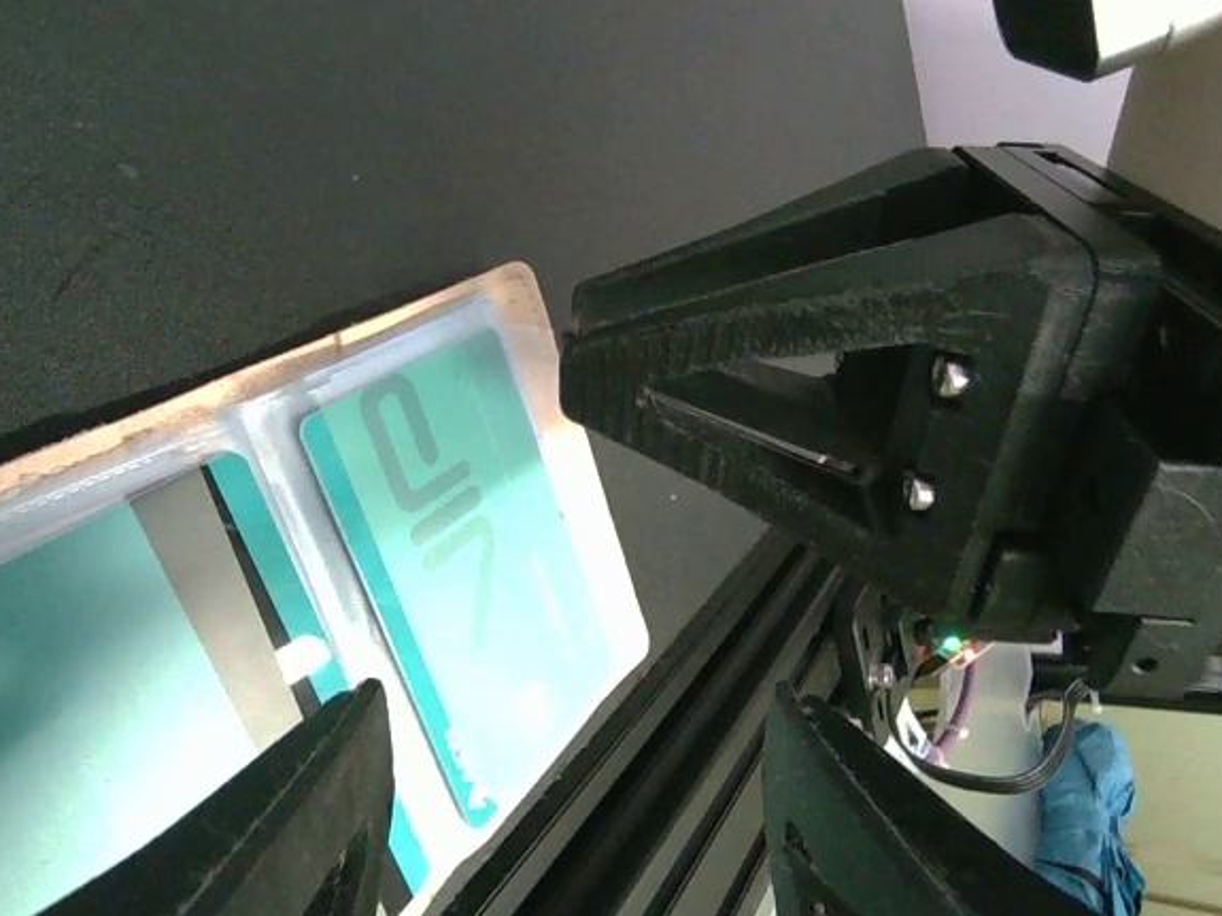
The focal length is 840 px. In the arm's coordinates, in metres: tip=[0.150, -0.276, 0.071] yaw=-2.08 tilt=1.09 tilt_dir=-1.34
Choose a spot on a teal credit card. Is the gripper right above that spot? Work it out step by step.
Teal credit card: pixel (428, 464)
Spot straight below the gripper: (281, 702)
Gap right in the picture ≈ 0.027 m
Gap up in the picture ≈ 0.042 m
Picture right, in the arm's axes = (cos(yaw), sin(yaw)) = (cos(-2.08), sin(-2.08)) = (-0.487, -0.873)
Picture up, in the arm's axes = (-sin(yaw), cos(yaw)) = (0.873, -0.487)
Move = gap right × picture right + gap up × picture up = 0.027 × (-0.487, -0.873) + 0.042 × (0.873, -0.487) = (0.024, -0.044) m
Goal = tip + move = (0.150, -0.276) + (0.024, -0.044) = (0.174, -0.320) m
Length of the move = √(0.024² + (-0.044)²) = 0.050 m
Lined up (within 0.02 m)? 0.050 ≥ 0.02, so no
